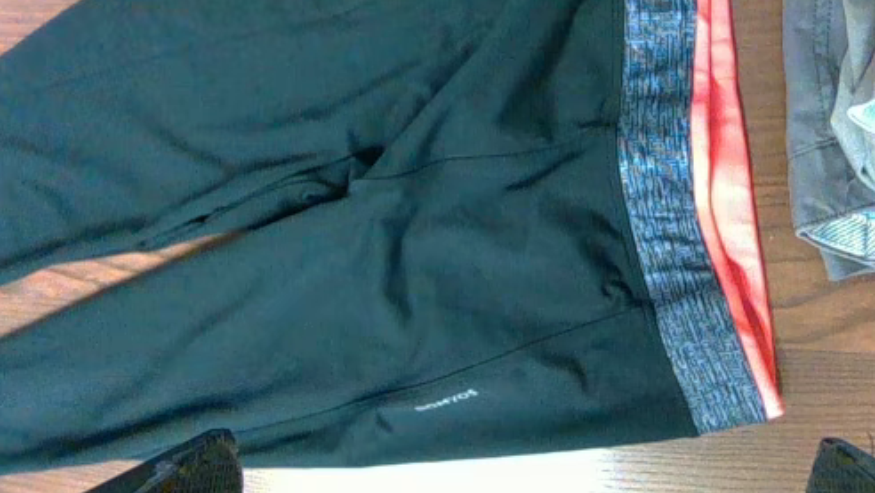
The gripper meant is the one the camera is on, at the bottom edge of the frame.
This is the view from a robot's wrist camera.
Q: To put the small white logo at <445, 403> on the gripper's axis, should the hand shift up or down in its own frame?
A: It's down in the gripper's frame.
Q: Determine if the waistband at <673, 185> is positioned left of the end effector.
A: no
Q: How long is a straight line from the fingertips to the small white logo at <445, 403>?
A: 10.5 inches from the fingertips.
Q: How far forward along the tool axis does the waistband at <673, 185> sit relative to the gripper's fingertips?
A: The waistband at <673, 185>: 9.3 inches.
